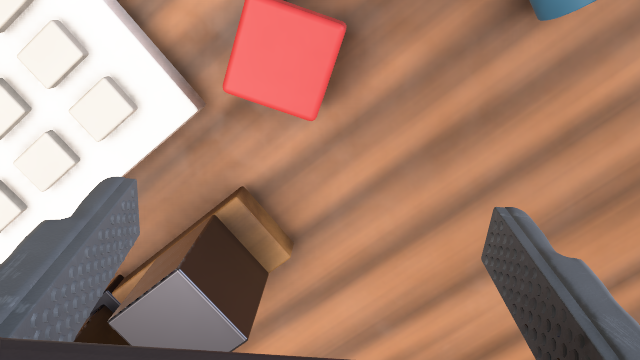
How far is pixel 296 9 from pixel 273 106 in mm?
57

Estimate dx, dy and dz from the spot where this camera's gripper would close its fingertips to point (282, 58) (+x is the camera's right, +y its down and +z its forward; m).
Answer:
(-0.020, -0.083, 0.134)

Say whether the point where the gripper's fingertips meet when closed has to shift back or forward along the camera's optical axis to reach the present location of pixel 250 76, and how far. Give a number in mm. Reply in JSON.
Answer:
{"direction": "forward", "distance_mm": 138}

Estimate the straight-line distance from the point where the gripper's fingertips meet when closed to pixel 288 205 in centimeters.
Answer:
21.8

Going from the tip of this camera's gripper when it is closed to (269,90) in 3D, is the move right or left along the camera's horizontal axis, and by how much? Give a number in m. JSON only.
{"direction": "left", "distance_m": 0.029}

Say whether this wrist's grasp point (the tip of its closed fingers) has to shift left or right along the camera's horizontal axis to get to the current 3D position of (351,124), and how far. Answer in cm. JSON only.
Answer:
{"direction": "right", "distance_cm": 2.3}

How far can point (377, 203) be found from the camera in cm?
37.6

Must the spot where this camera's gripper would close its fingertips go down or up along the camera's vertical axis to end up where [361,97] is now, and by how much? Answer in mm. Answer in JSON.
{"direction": "up", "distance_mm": 69}

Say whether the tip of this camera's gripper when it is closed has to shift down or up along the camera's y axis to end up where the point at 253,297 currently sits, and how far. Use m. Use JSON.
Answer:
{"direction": "down", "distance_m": 0.063}

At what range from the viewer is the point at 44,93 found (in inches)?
13.46

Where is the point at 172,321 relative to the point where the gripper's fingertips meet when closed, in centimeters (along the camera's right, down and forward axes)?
(-8.4, 6.9, 13.2)

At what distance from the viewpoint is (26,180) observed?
14.31 inches

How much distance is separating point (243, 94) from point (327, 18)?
6.6cm

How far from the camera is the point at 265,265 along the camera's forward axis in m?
0.370

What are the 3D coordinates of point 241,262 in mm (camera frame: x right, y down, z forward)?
(-53, 56, 346)

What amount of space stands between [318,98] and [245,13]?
0.063 m

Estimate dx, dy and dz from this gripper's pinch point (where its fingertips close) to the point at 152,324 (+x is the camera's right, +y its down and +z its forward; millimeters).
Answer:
(-96, 71, 133)

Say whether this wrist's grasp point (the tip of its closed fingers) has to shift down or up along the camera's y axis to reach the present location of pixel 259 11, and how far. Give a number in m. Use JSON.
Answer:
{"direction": "up", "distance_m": 0.108}

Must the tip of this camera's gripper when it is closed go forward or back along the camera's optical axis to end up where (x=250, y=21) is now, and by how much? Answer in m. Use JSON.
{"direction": "forward", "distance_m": 0.128}

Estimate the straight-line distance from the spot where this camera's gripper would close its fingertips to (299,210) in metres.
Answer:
0.219
